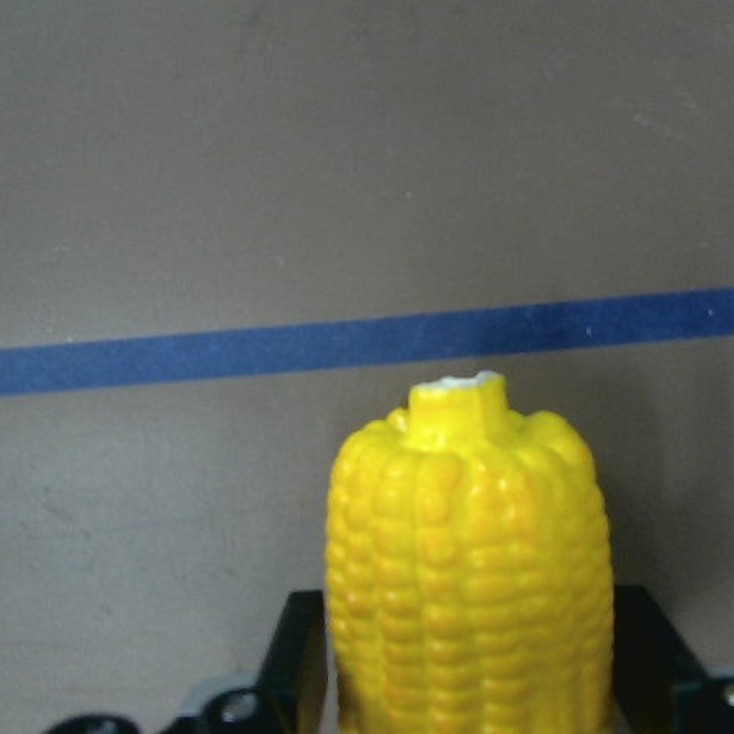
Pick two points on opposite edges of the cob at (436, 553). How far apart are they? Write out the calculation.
Actual span ≈ 5.0 cm
Edges: (325, 553), (610, 553)
Span in pixels = 610 - 325 = 285 px
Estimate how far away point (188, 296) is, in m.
0.15
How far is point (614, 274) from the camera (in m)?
0.15
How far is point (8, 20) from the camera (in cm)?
14.3
